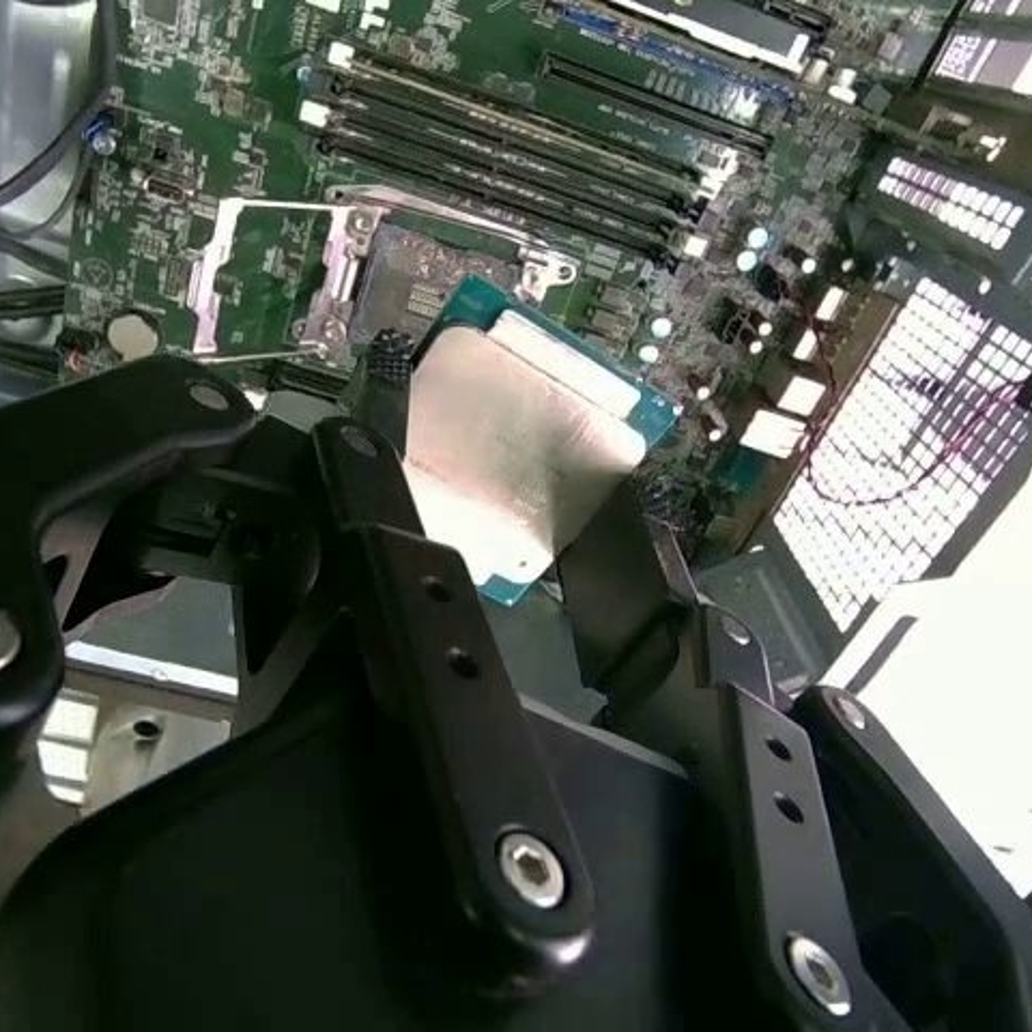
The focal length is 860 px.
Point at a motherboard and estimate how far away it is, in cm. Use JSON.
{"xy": [317, 162], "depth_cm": 31.9}
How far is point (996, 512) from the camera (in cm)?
23.1
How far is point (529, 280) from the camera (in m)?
0.339
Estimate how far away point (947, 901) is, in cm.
8.9
